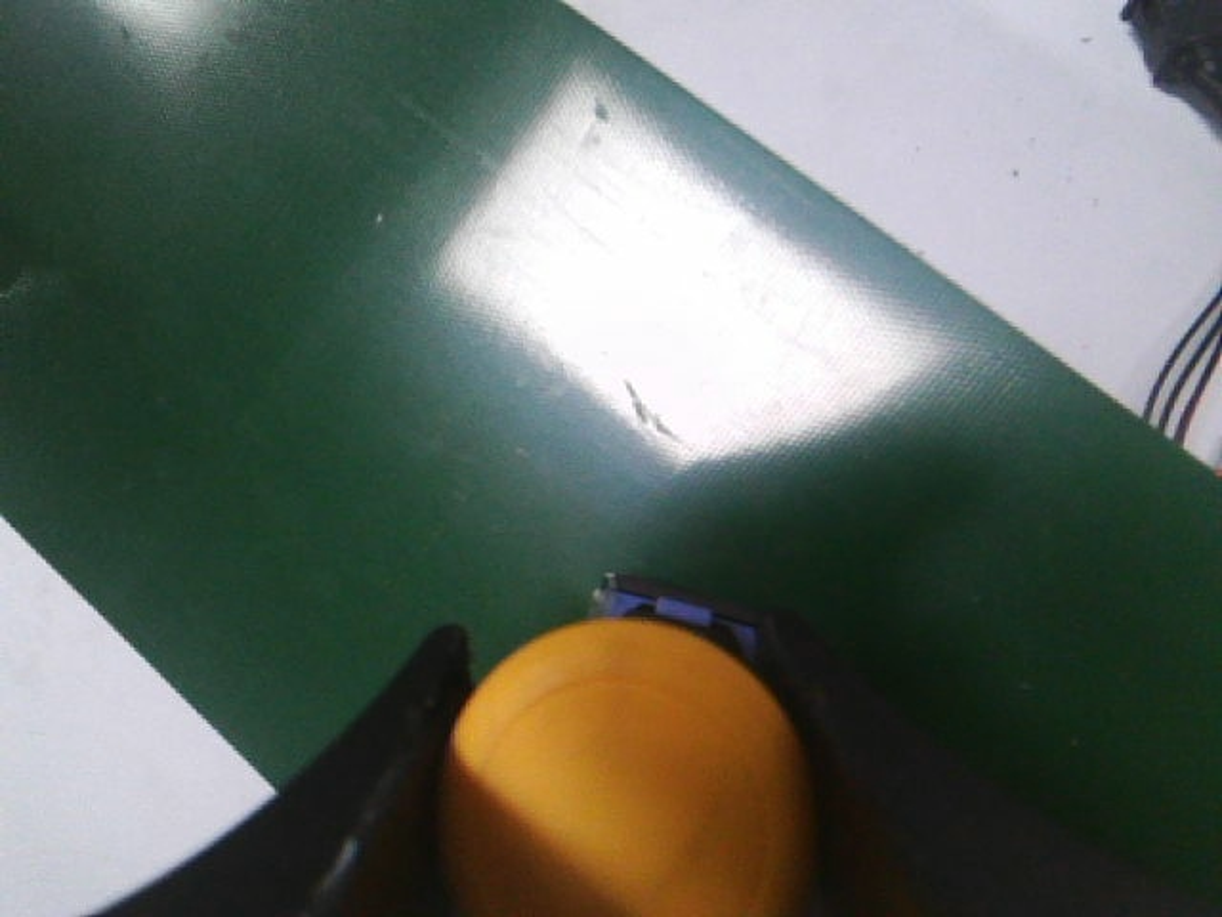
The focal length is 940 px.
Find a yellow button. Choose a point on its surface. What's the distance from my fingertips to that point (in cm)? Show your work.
Where the fingertips would meet: at (629, 694), depth ≈ 11.7 cm
Yellow button: at (625, 778), depth ≈ 8.5 cm
Forward = object depth - fingertip depth = 8.5 - 11.7 = -3.2 cm
Right of the fingertips ≈ -0.1 cm
Down from the fingertips ≈ -0.1 cm
Distance = √(forward² + right² + down²) = √((-3.2)² + (-0.1)² + (-0.1)²) = 3.2 cm
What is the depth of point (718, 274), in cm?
16.7
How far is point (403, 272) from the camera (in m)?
0.179
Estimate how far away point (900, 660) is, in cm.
15.7
